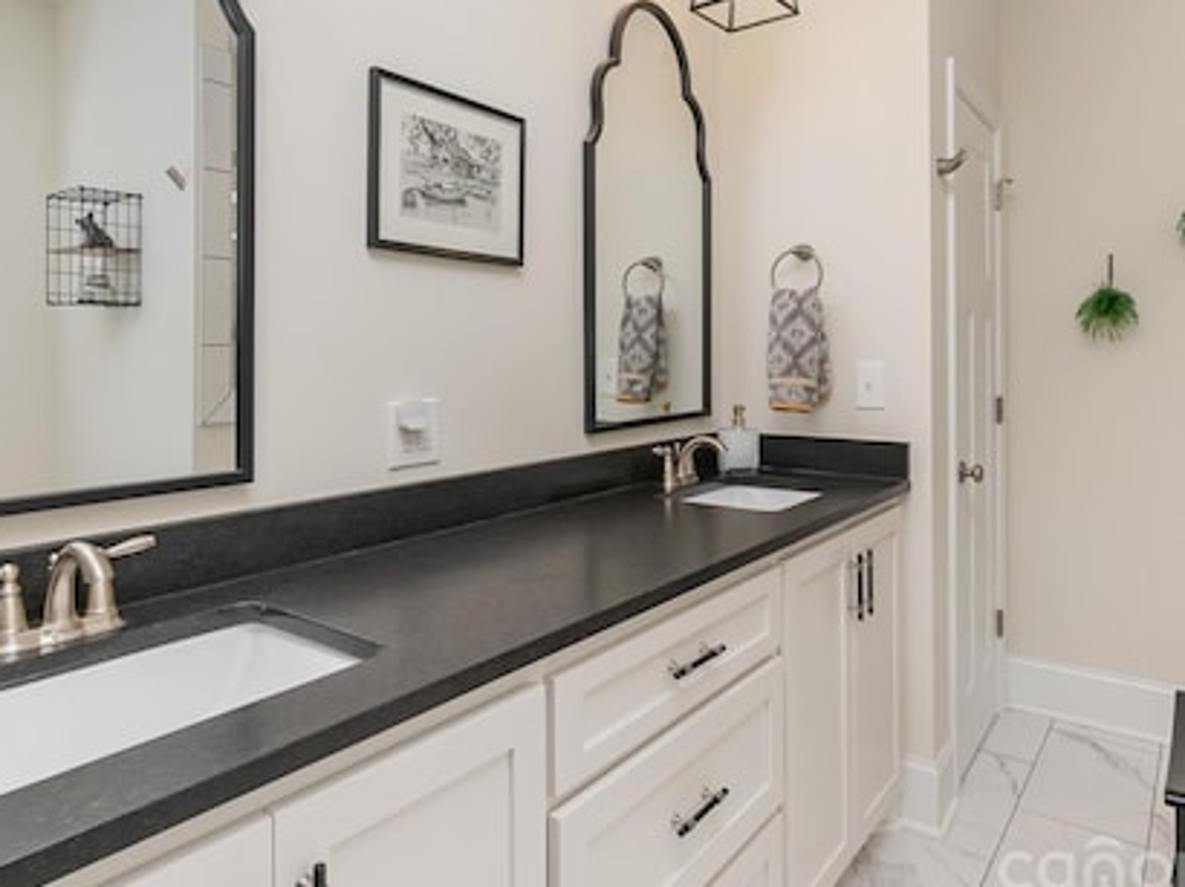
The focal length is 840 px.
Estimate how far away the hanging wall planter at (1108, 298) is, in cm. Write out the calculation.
Endpoints: (1108, 254), (1108, 340)
Real size: about 28.5 cm
Size in pixels = 340 - 254 = 86 px
Depth = focal length * real size / size in pixels = 840 * 28.5 / 86 = 278.4 cm
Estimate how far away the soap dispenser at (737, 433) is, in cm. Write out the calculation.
Endpoints: (739, 403), (741, 471)
Real size: about 19.4 cm
Size in pixels = sqrt((741 - 739)^2 + (471 - 403)^2) = 68 px
Depth = focal length * real size / size in pixels = 840 * 19.4 / 68 = 239.6 cm
